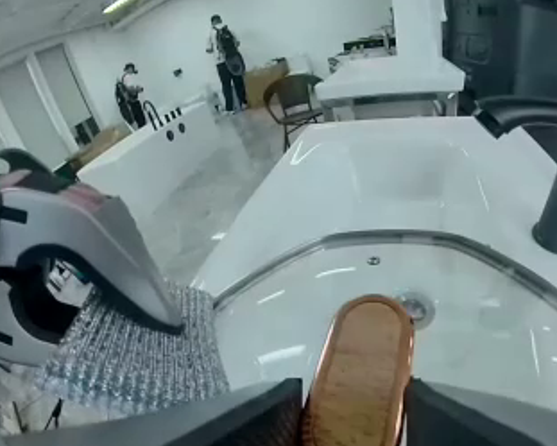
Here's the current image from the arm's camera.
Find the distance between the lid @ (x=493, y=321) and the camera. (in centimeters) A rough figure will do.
Roughly 15 cm.
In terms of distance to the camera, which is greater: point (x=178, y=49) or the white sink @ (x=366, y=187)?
Point (x=178, y=49) is deeper.
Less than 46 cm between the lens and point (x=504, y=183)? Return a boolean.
true
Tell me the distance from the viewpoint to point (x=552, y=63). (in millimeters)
It's roughly 626 mm from the lens.
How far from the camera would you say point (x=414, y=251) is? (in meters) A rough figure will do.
0.21 m or so.
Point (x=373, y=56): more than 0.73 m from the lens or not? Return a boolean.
true
